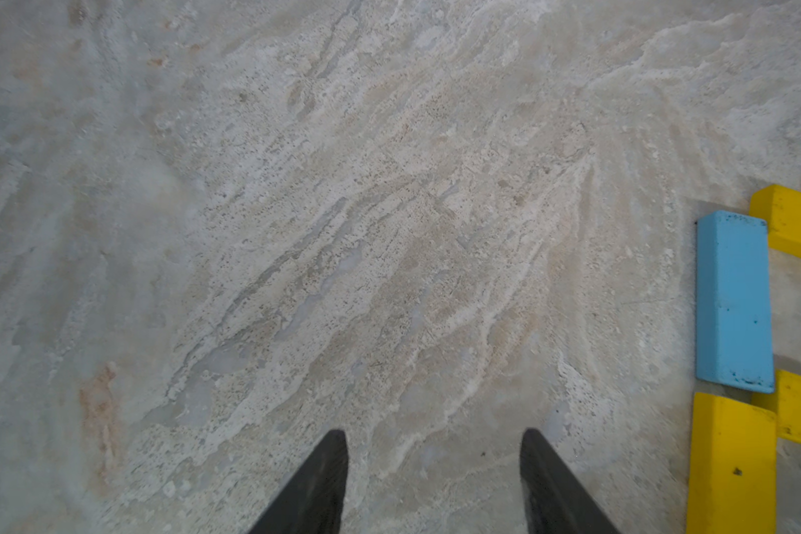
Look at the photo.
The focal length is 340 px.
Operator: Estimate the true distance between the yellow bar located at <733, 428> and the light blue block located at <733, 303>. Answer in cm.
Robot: 5.7 centimeters.
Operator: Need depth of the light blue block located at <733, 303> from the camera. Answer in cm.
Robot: 17.5 centimeters.
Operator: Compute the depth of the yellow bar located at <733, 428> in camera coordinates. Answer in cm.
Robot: 16.1 centimeters.
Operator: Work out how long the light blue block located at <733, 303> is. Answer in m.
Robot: 0.086 meters.
